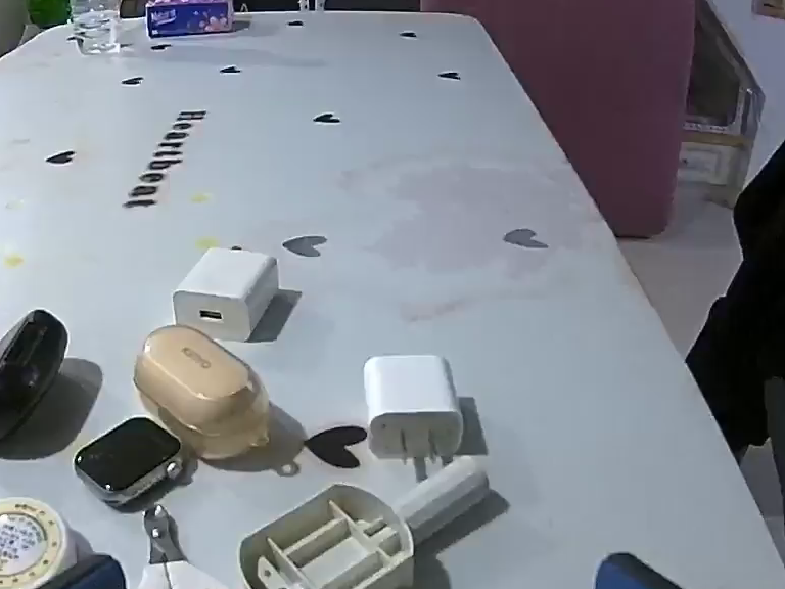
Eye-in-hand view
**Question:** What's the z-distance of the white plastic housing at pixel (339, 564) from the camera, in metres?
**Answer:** I'd estimate 0.28 m.

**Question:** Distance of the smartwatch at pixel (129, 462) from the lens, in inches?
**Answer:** 12 in.

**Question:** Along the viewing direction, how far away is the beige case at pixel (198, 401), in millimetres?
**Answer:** Its depth is about 316 mm.

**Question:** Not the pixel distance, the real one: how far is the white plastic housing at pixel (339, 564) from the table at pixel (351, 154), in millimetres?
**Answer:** That's roughly 426 mm.

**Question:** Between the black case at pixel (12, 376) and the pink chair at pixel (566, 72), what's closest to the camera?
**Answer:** the black case

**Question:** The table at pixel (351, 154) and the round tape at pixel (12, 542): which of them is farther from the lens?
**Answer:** The table is the more distant one.

